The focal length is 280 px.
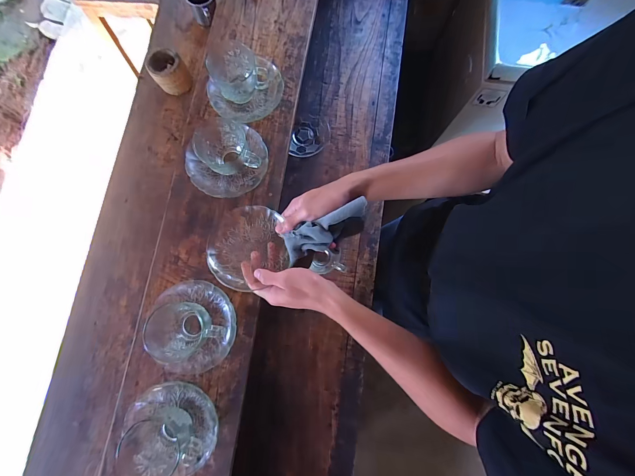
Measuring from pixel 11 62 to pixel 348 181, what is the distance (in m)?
2.639

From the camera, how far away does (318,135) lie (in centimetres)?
68.5

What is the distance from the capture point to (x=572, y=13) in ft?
2.514

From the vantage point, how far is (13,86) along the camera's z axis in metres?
1.821

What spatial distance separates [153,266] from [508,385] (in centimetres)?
50.7

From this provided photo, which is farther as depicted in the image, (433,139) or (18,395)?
(18,395)

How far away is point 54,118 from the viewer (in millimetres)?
1769

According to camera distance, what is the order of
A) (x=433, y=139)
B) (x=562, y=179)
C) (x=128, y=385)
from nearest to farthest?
1. (x=562, y=179)
2. (x=128, y=385)
3. (x=433, y=139)

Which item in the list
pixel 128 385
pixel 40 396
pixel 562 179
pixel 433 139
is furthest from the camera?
pixel 40 396

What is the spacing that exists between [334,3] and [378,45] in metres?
0.170

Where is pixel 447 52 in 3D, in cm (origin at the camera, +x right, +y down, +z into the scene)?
(43.6, -62.5, 94.9)

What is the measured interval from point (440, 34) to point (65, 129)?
215.6 cm

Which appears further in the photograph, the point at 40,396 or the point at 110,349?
the point at 40,396

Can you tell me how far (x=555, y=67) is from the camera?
12.56 inches

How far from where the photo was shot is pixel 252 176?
50.4 cm

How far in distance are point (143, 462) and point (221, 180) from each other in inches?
17.22

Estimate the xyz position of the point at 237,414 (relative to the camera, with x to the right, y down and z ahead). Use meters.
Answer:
(-0.127, 0.281, 0.448)

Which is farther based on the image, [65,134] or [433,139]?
[65,134]

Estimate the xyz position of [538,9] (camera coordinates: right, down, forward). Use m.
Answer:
(0.605, -0.626, 0.772)

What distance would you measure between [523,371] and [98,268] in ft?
2.432

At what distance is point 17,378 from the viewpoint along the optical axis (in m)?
1.520

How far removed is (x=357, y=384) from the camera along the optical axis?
1.946ft

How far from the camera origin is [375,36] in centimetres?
73.0
